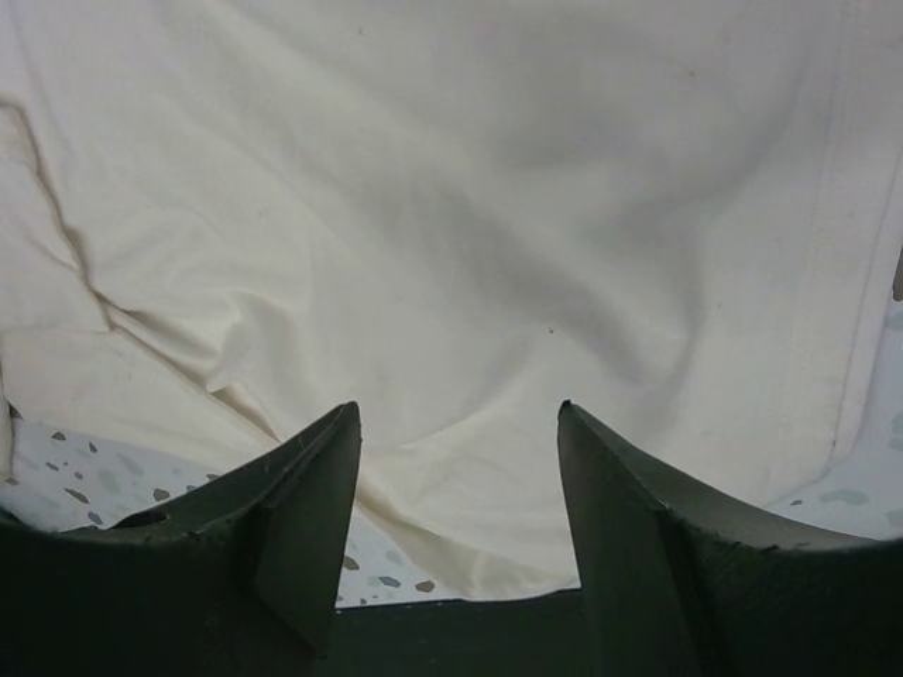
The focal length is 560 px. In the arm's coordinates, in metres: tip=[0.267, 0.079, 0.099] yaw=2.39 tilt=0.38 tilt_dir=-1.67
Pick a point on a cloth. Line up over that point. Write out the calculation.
Cloth: at (459, 217)
Where the gripper would land: (513, 272)
Gap right in the picture ≈ -0.023 m
Gap up in the picture ≈ 0.021 m
Picture right, in the arm's axes = (cos(yaw), sin(yaw)) = (cos(2.39), sin(2.39)) = (-0.731, 0.683)
Picture up, in the arm's axes = (-sin(yaw), cos(yaw)) = (-0.683, -0.731)
Move = gap right × picture right + gap up × picture up = -0.023 × (-0.731, 0.683) + 0.021 × (-0.683, -0.731) = (0.002, -0.031) m
New position = tip + move = (0.267, 0.079) + (0.002, -0.031) = (0.269, 0.048) m
Distance to move = √(0.002² + (-0.031)²) = 0.031 m
Lined up to begin with (within 0.02 m)? 0.031 ≥ 0.02, so no
